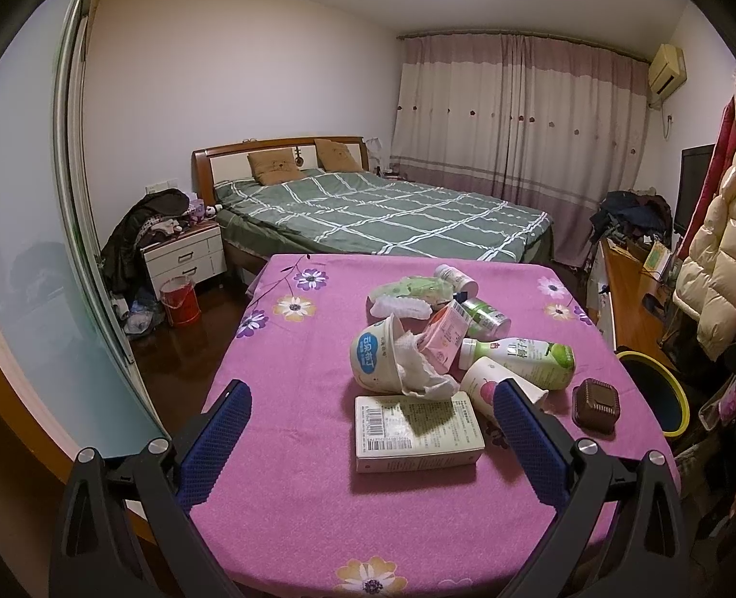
(1) Is pixel (195, 478) farther from the camera than pixel (399, 428)?
A. No
B. Yes
Solution: A.
(2) Is pixel (389, 86) farther from the camera than pixel (231, 327)?
A. No
B. Yes
Solution: B.
(3) Is pixel (400, 284) farther from the camera than pixel (383, 114)?
A. Yes
B. No
Solution: B.
